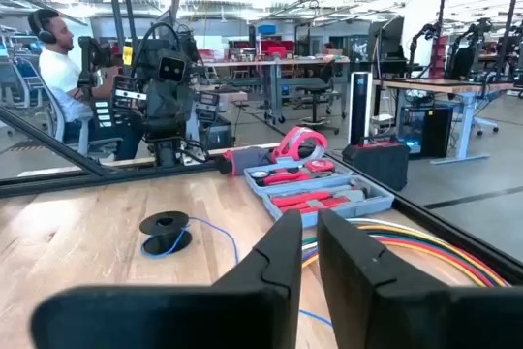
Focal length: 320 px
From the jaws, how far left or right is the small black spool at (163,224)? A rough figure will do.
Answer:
To line the gripper up with the small black spool at (163,224), it needs to move 18 centimetres to the left.
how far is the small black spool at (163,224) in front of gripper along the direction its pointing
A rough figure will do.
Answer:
Moving straight along its axis, the tool tip reaches the level of the small black spool at (163,224) after 30 centimetres.
